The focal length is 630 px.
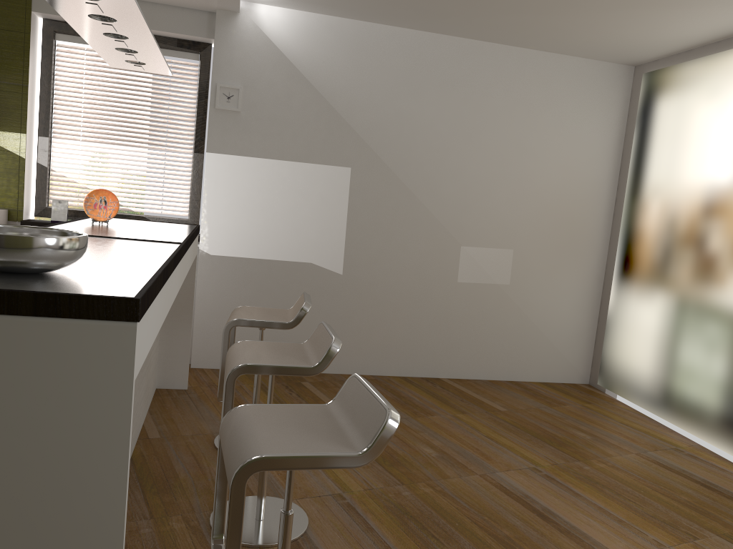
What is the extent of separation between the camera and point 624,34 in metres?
4.48

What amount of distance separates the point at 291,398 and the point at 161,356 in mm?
926

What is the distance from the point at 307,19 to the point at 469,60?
130cm

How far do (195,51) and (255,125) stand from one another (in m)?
0.76

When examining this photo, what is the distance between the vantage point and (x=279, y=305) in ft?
16.3

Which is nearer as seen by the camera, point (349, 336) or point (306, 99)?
point (306, 99)

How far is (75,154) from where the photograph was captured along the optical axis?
478 centimetres

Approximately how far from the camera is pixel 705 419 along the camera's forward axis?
424 centimetres

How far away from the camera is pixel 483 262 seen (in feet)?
17.3

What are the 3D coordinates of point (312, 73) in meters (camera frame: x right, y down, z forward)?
(-0.41, -1.51, 4.78)

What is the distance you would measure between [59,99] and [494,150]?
11.0 feet

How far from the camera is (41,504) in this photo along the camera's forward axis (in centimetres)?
142

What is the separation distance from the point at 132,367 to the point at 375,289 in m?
3.73

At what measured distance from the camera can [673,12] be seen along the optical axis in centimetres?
393

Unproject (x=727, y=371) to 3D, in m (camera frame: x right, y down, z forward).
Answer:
(2.33, 0.62, 4.09)

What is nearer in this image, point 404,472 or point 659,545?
point 659,545

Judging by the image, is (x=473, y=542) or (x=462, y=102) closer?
(x=473, y=542)

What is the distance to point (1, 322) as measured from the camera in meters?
1.35

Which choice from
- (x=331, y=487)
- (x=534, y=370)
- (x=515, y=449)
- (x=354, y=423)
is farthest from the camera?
(x=534, y=370)

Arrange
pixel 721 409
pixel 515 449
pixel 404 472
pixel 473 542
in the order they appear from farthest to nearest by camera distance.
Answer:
pixel 721 409 > pixel 515 449 > pixel 404 472 > pixel 473 542

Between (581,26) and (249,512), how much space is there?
378 cm

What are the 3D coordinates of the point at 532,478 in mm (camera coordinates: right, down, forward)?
(901, 1111, 3451)

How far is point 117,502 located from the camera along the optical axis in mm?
1453
